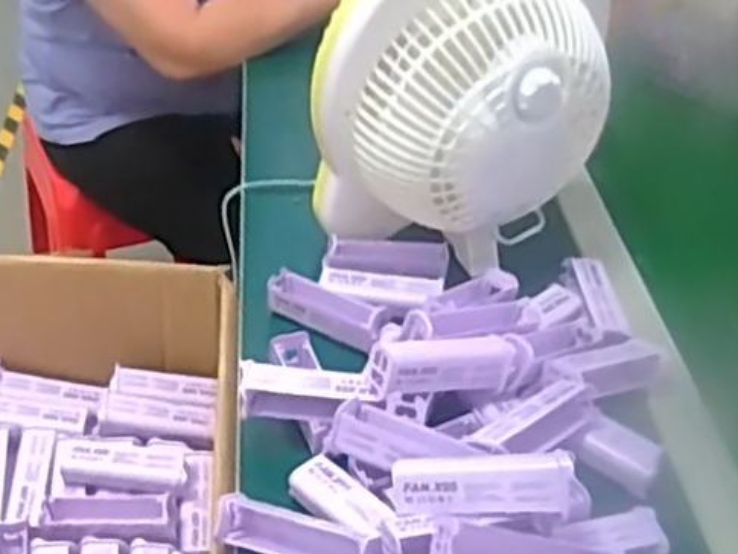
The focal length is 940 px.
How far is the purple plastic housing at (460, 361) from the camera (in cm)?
63.1
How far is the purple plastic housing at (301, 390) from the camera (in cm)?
62.8
